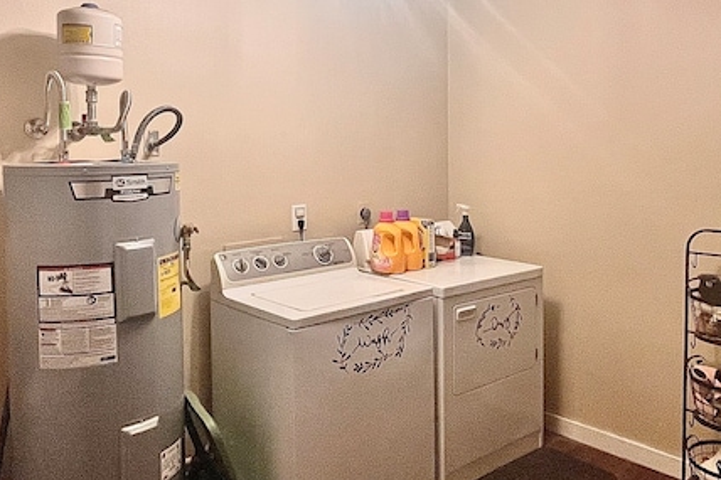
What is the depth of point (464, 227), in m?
3.080
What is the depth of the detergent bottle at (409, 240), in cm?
268.6
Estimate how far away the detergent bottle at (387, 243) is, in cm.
262.5
